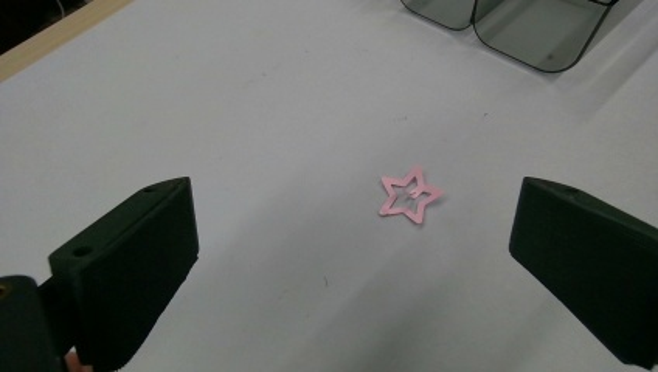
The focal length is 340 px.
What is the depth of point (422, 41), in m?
0.22
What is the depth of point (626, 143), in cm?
15.7
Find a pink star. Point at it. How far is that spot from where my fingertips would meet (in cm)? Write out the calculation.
Where the fingertips would meet: pixel (359, 192), depth: about 11.2 cm
Pink star: pixel (424, 188), depth: about 16.6 cm
Ahead = object depth - fingertip depth = 16.6 - 11.2 = 5.4 cm
Right of the fingertips: about 3.7 cm
Down from the fingertips: about -0.1 cm
Straight-line distance = sqrt(ahead^2 + right^2 + down^2) = sqrt(5.4^2 + 3.7^2 + (-0.1)^2) = 6.5 cm
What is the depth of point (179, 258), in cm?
8.5
